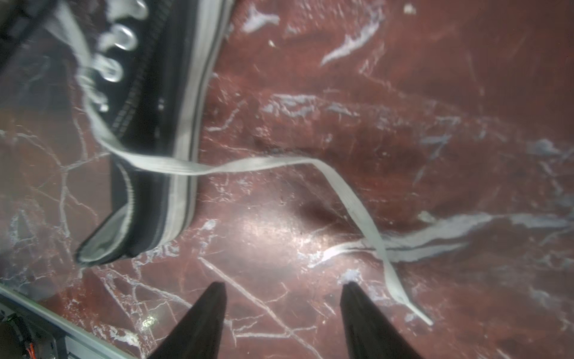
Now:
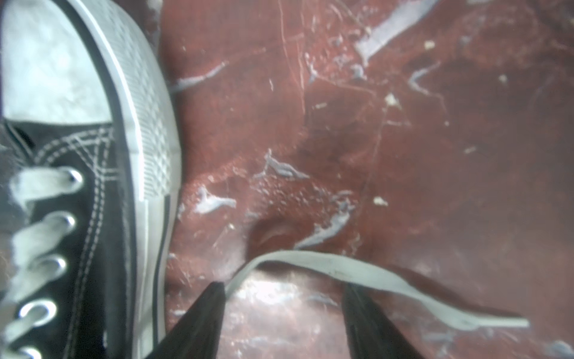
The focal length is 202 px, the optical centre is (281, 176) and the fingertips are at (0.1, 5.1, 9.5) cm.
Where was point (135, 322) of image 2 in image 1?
[179, 118]
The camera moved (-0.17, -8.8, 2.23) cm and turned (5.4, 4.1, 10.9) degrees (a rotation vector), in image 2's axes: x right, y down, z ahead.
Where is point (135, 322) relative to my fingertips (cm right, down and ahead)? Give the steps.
Match in image 1: (179, 118)
Lens distortion: small
With the camera's turn undone = (179, 118) rotated by (-5.4, -4.1, -10.9) degrees = (155, 158)
Disparity in y = 158 - 322 = -164 px
Pixels from centre = 158 - 176 = -18 px
Depth = (focal length × move down - pixels from centre × move ahead) / disparity = (202 × (-8.8) - (-18) × 2.23) / (-164) = (-1777.6 - (-40.14)) / (-164) = -1737.46 / (-164) = 10.6 cm
Right of the camera ≈ -7.7 cm
Down from the camera ≈ 7.2 cm
From the fingertips = (right, down, depth) - fingertips = (-7.7, 7.2, 10.6) - (0.1, 5.1, 9.5) = (-7.8, 2.1, 1.1) cm
Would closing now pinch that exact spot? no
